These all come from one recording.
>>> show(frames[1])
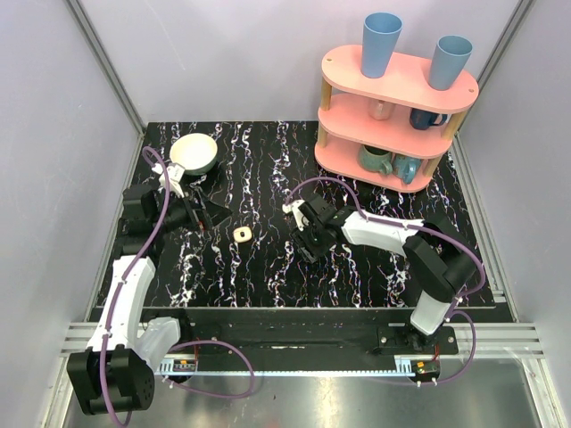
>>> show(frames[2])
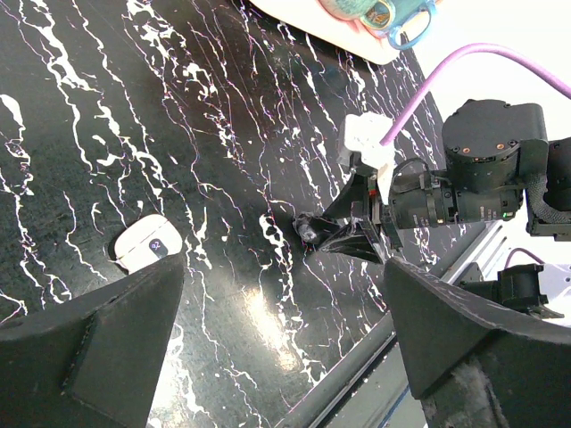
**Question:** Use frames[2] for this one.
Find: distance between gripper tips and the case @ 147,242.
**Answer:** 186 mm

